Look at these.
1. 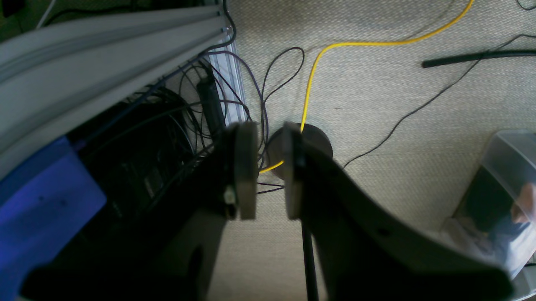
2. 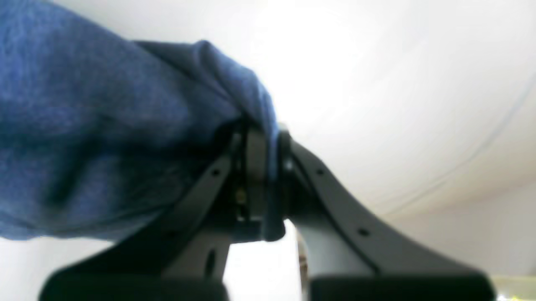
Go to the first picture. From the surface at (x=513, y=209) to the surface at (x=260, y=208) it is 76.9 cm.
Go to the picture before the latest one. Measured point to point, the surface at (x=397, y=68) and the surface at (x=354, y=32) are 15.4 cm apart.
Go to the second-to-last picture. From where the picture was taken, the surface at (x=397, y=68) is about 58.9 cm away.
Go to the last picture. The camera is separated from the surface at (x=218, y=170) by 8.8 cm.
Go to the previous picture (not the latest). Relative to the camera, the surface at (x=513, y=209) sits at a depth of 62.7 cm.
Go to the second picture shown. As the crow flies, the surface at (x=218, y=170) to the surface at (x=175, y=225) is 3.0 cm.
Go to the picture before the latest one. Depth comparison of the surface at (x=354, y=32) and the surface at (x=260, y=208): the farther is the surface at (x=260, y=208).
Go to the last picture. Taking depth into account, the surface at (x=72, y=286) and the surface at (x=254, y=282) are 49.6 cm apart.
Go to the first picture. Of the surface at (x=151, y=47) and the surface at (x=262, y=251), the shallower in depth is the surface at (x=151, y=47).
